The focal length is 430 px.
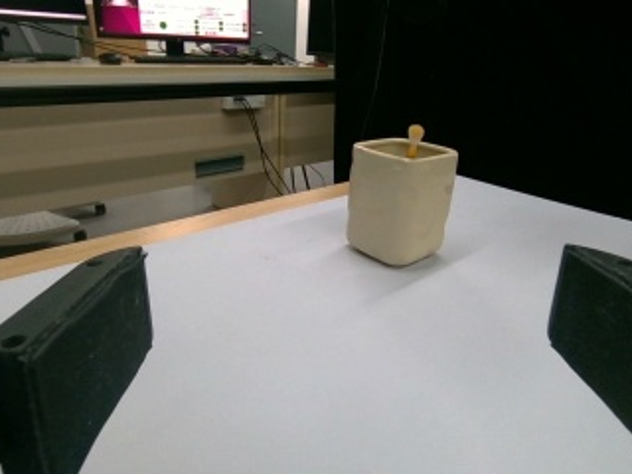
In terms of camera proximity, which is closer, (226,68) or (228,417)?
(228,417)

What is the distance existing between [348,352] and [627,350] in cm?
23.2

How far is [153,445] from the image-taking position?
0.220 m

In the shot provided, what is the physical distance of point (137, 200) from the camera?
2.304 metres

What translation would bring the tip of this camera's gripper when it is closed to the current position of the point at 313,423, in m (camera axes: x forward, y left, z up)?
(0.126, 0.008, -0.097)

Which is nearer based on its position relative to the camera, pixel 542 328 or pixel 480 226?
pixel 542 328

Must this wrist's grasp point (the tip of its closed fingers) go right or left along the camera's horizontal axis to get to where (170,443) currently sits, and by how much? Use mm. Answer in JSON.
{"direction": "left", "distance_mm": 83}

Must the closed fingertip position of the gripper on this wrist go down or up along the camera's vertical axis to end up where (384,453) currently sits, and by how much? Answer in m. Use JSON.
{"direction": "down", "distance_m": 0.106}

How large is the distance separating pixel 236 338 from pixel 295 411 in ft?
0.262

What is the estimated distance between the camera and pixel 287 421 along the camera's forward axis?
24.1 centimetres

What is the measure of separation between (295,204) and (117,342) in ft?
1.828

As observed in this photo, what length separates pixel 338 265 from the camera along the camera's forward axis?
42.0 centimetres

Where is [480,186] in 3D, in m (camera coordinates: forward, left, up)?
(0.692, -0.263, 0.081)

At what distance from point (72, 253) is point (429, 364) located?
1.259 ft

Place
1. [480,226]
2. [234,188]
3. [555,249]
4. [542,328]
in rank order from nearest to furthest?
[542,328], [555,249], [480,226], [234,188]

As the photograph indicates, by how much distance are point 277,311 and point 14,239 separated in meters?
1.712

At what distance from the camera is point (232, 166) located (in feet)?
5.547

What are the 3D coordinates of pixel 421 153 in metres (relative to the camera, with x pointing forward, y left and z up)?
(0.439, -0.107, 0.085)

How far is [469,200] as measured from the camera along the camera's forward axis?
62.5 centimetres

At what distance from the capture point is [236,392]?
25.8 cm

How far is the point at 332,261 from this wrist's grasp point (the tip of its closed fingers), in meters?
0.313

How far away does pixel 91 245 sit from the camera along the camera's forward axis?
478 millimetres

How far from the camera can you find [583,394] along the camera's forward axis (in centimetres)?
27.2

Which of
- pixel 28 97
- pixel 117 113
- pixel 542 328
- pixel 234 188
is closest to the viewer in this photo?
pixel 542 328

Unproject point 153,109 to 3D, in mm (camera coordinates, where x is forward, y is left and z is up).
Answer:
(1413, 545, 427)

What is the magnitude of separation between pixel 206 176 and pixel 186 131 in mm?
192

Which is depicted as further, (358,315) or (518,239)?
(518,239)
